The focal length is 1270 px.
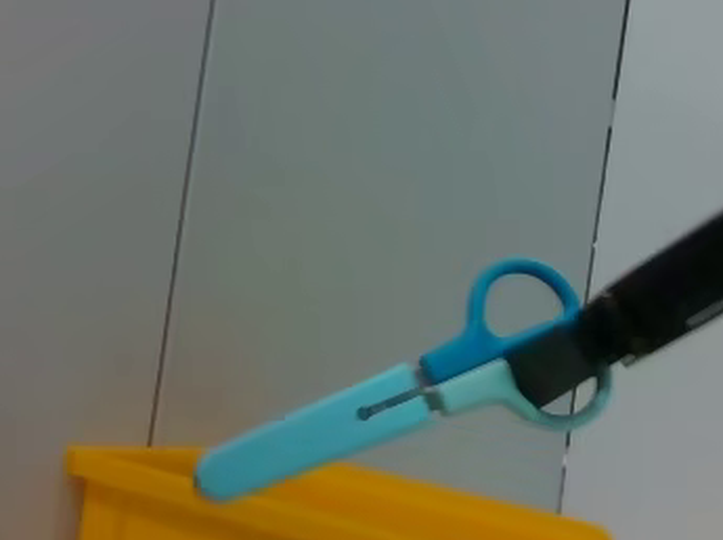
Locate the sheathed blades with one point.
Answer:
(307, 438)

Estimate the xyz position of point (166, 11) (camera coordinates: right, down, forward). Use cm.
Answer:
(-8.6, -11.5, 56.2)

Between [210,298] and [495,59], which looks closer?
[210,298]

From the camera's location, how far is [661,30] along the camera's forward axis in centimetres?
89.5

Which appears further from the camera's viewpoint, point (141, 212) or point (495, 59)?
point (495, 59)

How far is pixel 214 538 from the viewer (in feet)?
1.599

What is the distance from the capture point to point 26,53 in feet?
1.651

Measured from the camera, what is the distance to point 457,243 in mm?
768

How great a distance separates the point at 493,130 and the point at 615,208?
154mm

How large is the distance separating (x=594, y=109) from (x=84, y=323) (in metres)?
0.467

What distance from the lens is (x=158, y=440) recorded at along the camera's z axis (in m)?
0.581

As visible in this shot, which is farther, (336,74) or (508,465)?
(508,465)

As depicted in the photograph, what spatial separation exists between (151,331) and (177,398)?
0.037 metres

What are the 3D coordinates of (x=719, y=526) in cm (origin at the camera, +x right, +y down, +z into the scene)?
(22.6, 16.3, 83.4)

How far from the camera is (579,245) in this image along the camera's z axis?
0.892 m

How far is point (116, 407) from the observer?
55.7cm

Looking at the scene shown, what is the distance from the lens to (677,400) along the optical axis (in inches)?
33.84

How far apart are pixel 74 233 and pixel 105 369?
63 mm
